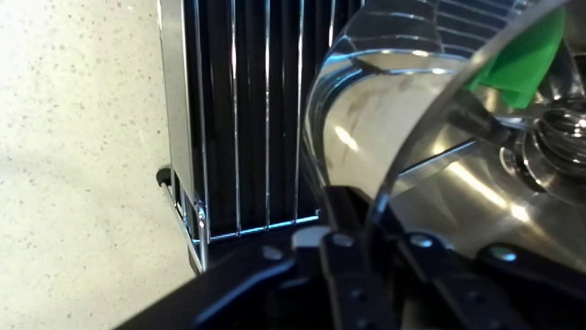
Question: farther from camera: the spot at 22,165 or the spot at 200,78?
Answer: The spot at 22,165 sits farther back.

Question: depth of the spot at 352,232
Answer: 13.7 centimeters from the camera.

Question: Say which is more distant from the camera: the spot at 479,240 or the spot at 122,284.
Answer: The spot at 122,284, it's more distant.

Question: Could you estimate how far the spot at 347,297 is from the camera?
Answer: It's about 9.7 centimeters away.

Question: Quick sanity check: the spot at 37,278 more than 97 centimeters out from the camera?
Answer: Nope.

Question: what is distance between the spot at 122,284 and the spot at 22,165
Answer: About 15.9 centimeters apart.

